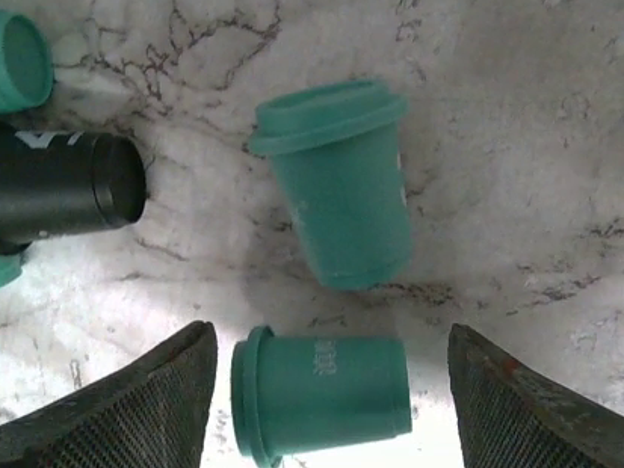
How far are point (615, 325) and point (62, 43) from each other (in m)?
0.166

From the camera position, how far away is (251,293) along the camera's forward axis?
16.8 cm

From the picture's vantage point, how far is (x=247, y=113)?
159 mm

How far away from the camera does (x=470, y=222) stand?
5.81 inches

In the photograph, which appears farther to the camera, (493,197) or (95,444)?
(493,197)

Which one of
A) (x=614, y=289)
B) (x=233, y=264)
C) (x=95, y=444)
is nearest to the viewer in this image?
(x=95, y=444)

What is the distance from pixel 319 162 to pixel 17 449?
7.5 cm

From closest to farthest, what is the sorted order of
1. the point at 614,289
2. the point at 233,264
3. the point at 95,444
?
the point at 95,444 < the point at 614,289 < the point at 233,264

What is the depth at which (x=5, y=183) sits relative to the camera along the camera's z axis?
0.149 meters

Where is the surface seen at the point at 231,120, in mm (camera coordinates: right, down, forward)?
(-21, -30, 160)

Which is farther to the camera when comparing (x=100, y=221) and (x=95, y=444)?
(x=100, y=221)

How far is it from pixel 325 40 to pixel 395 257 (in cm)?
5.8

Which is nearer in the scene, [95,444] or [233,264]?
[95,444]

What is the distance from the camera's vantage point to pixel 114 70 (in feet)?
0.550

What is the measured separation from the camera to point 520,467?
0.086 meters

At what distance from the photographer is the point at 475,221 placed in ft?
0.483

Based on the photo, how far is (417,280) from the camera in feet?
0.505

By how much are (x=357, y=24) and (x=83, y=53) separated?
78 millimetres

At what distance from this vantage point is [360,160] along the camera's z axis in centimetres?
12.4

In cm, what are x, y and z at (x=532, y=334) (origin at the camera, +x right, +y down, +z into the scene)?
(5.7, 2.6, 14.8)

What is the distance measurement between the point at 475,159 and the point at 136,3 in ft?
0.322

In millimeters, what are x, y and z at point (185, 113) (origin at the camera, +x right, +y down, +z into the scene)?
(-34, -32, 164)

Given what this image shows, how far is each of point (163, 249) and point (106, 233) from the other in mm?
19
